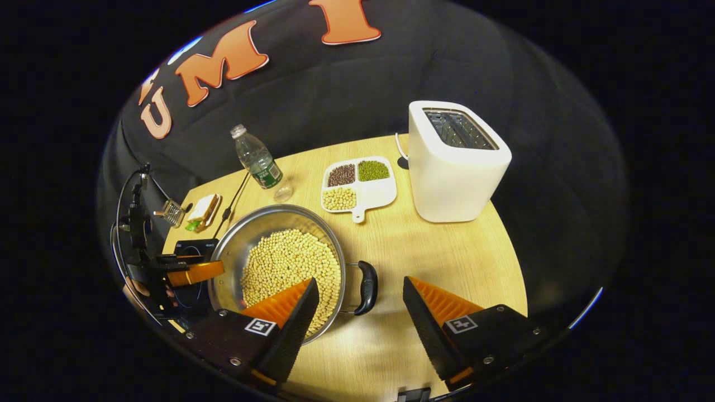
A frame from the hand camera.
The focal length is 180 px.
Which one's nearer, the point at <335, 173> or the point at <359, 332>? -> The point at <359, 332>, it seems.
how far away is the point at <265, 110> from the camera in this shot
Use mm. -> About 448 millimetres.
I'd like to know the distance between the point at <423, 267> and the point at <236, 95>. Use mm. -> It comes to 709 millimetres.
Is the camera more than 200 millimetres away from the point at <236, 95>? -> yes
